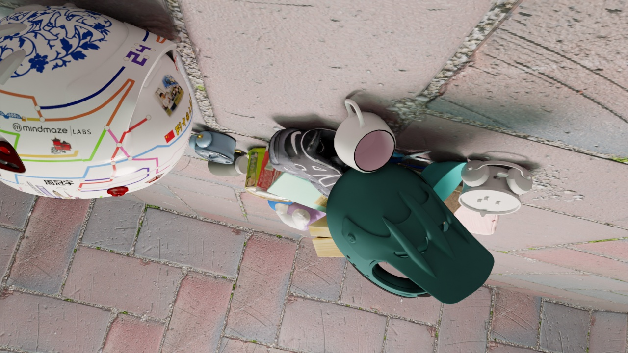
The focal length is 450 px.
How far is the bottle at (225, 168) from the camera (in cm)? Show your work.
Endpoints: (209, 170), (248, 159)
Physical span ≈ 10.3 cm
Span in the image = sqrt((248 - 209)^2 + (170 - 159)^2) = 41 px
Depth = focal length * physical span / span in the image = 450 * 10.3 / 41 = 113.0 cm
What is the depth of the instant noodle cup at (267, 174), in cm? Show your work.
Endpoints: (265, 147), (265, 199)
Physical span ≈ 12.3 cm
Span in the image = 199 - 147 = 52 px
Depth = focal length * physical span / span in the image = 450 * 12.3 / 52 = 106.4 cm
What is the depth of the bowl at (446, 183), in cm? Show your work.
Endpoints: (466, 162), (435, 193)
Physical span ≈ 8.0 cm
Span in the image = sqrt((466 - 435)^2 + (193 - 162)^2) = 44 px
Depth = focal length * physical span / span in the image = 450 * 8.0 / 44 = 81.8 cm
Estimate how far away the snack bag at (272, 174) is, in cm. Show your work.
Endpoints: (266, 149), (276, 201)
Physical span ≈ 11.5 cm
Span in the image = sqrt((276 - 266)^2 + (201 - 149)^2) = 53 px
Depth = focal length * physical span / span in the image = 450 * 11.5 / 53 = 97.6 cm
